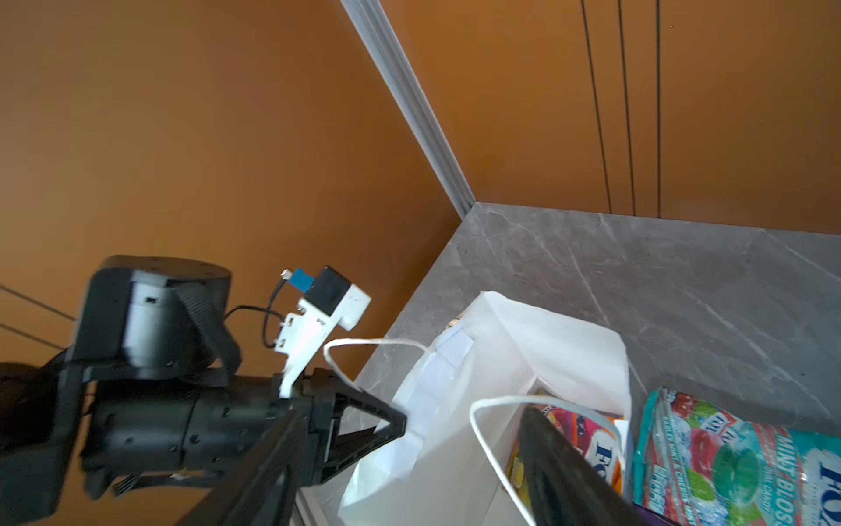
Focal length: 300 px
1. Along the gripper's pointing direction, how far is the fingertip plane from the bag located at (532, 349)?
18.6 centimetres more.
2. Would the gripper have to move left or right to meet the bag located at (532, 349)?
That's right.
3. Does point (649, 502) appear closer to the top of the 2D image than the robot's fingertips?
No.
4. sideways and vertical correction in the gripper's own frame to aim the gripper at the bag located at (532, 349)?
It's 13.9 centimetres right and 14.8 centimetres down in the gripper's frame.
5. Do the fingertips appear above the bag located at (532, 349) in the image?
No.
